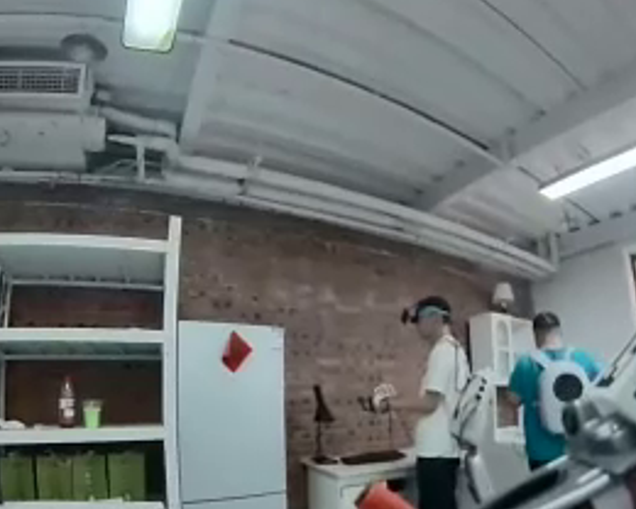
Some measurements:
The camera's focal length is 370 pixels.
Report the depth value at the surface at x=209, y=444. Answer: about 1.52 metres
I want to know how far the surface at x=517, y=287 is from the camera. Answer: about 4.10 metres
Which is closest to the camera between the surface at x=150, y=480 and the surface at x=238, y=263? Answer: the surface at x=150, y=480
